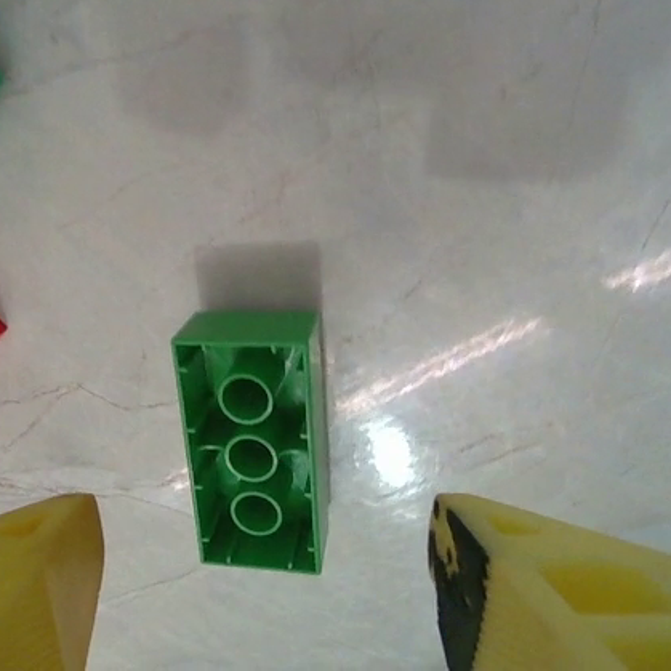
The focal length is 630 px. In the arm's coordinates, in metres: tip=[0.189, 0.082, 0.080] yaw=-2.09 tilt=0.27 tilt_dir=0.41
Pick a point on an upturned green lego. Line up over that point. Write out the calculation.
Upturned green lego: at (250, 439)
Where the gripper would land: (311, 379)
Offset right in the image ≈ -0.016 m
Offset up in the image ≈ -0.022 m
Image right, in the arm's axes = (cos(yaw), sin(yaw)) = (cos(-2.09), sin(-2.09)) = (-0.496, -0.868)
Image up, in the arm's axes = (-sin(yaw), cos(yaw)) = (0.868, -0.496)
Move = offset right * image right + offset up * image up = -0.016 * (-0.496, -0.868) + (-0.022) * (0.868, -0.496) = (-0.011, 0.025) m
Goal = tip + move = (0.189, 0.082) + (-0.011, 0.025) = (0.178, 0.107) m
Distance to move = sqrt((-0.011)^2 + 0.025^2) = 0.027 m
Lined up before moving (within 0.02 m)? 0.027 >= 0.02, so no
